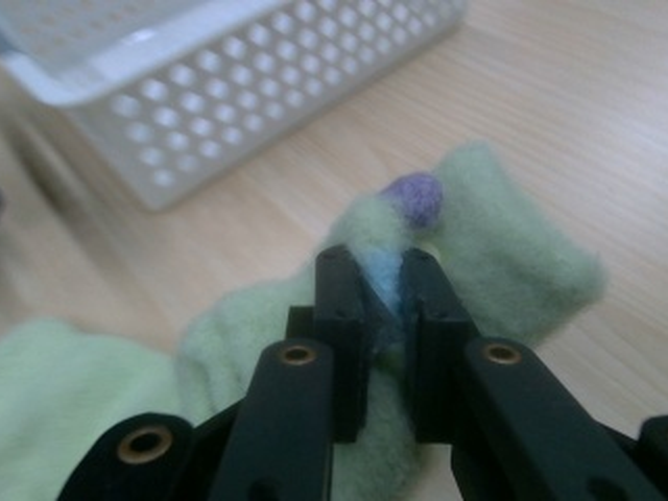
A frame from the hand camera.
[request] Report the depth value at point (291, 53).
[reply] 24.2 centimetres
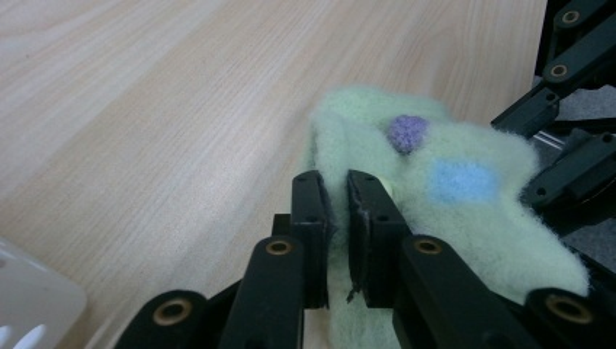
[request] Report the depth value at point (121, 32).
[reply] 15.9 centimetres
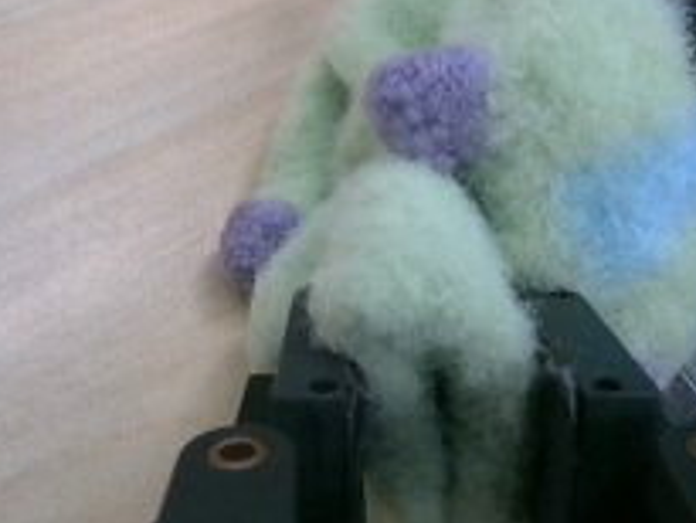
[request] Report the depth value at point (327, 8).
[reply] 17.2 centimetres
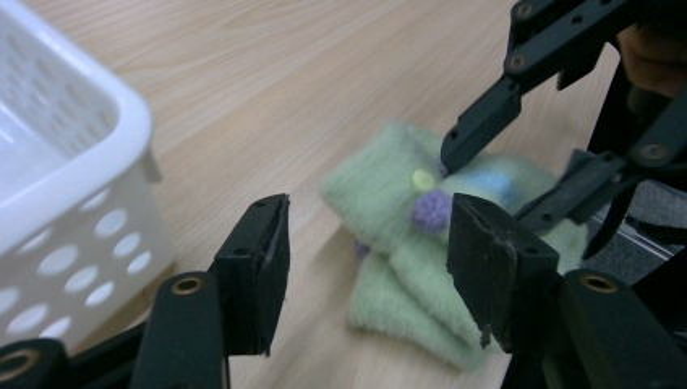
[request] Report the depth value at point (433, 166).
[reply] 14.6 centimetres
